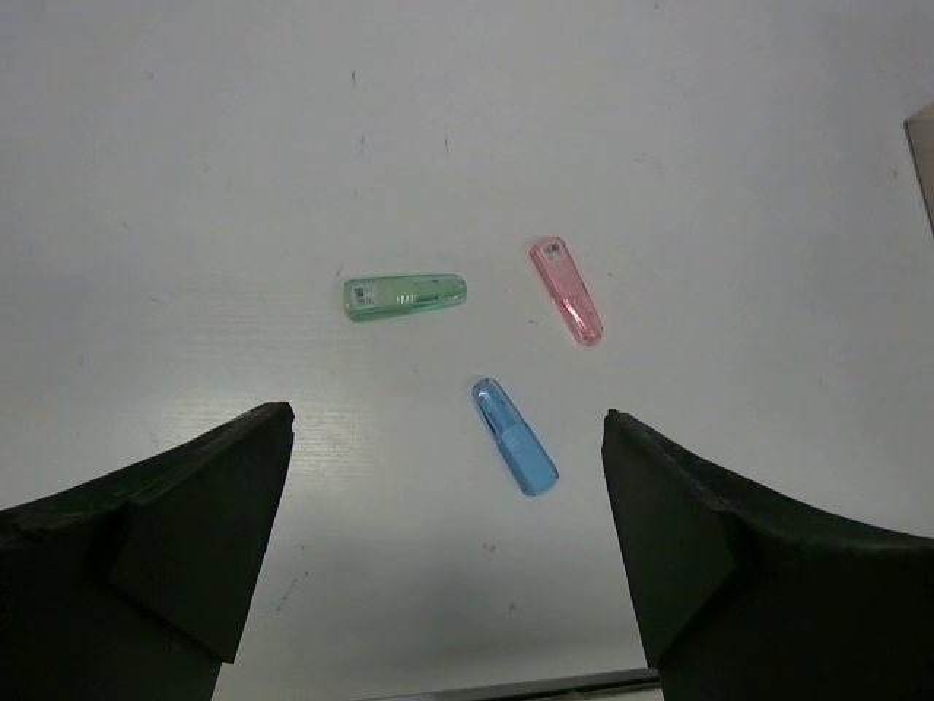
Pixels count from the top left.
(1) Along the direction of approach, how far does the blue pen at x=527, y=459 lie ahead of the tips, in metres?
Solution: 0.108
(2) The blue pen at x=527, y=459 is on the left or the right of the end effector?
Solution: right
